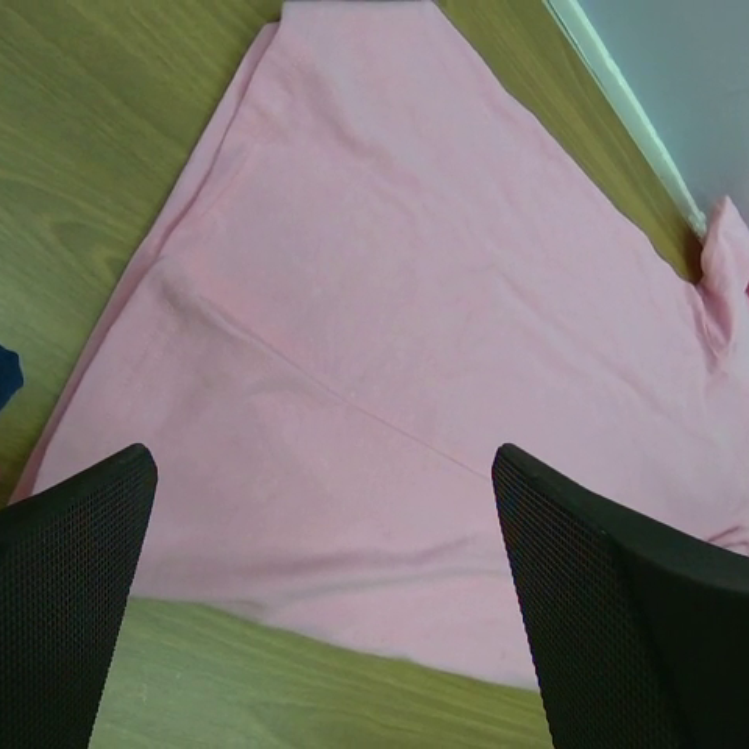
For the white strip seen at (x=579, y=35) to be kept by the crop, which half of the frame should be trimmed off, right or left?

left

If an object sitting exactly at the photo's centre swapped places with the white strip, which way would the white strip move, right or left?

left

